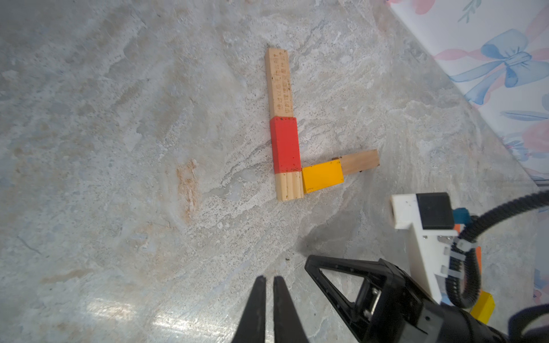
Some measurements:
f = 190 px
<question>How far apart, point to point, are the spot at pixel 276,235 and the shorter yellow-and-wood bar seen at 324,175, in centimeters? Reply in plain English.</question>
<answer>~9.0 cm</answer>
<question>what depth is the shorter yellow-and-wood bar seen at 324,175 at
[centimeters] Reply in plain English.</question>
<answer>Roughly 24.0 cm.</answer>
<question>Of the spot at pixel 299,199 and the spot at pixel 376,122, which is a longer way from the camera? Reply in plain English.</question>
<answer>Farther: the spot at pixel 376,122</answer>
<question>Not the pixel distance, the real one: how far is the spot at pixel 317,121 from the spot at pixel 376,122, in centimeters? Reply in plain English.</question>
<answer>Estimated: 11.7 cm.</answer>
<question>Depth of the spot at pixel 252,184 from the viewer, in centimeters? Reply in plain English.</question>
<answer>It's about 21.5 cm away.</answer>
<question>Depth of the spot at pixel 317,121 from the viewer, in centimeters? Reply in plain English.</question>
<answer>Depth: 26.1 cm.</answer>
